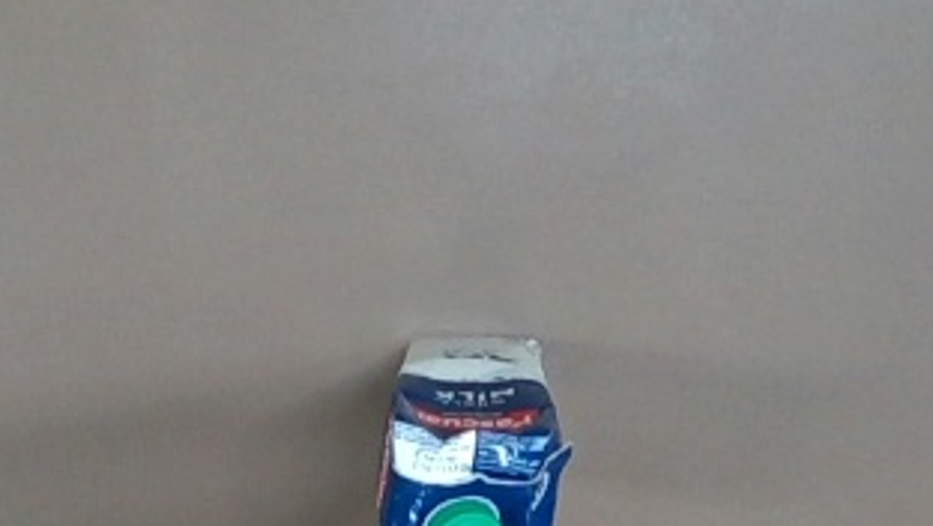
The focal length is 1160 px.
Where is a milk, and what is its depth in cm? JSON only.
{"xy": [473, 470], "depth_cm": 45.9}
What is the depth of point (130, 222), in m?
0.643
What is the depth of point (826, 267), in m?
0.640
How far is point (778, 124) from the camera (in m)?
0.626
